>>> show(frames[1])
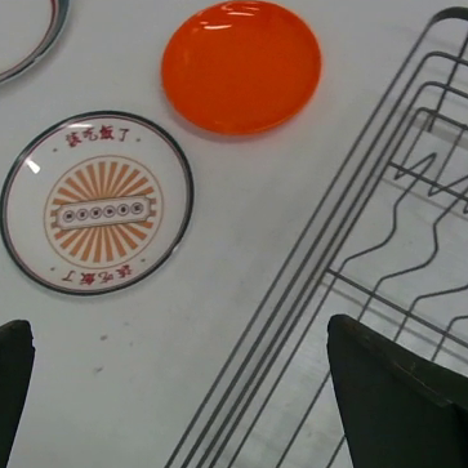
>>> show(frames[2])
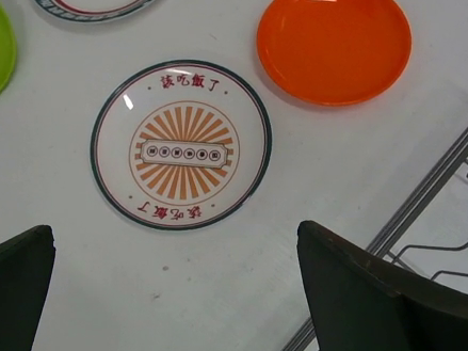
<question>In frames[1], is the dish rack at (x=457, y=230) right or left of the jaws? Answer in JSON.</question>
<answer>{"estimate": "right"}</answer>
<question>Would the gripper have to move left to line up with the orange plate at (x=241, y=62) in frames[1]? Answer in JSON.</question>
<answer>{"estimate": false}</answer>
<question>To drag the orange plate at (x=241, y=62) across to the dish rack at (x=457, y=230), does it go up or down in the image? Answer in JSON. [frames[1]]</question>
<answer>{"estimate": "down"}</answer>
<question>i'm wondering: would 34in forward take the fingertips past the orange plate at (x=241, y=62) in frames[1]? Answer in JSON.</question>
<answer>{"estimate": true}</answer>
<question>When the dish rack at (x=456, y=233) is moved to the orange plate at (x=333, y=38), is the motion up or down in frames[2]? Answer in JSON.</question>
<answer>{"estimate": "up"}</answer>
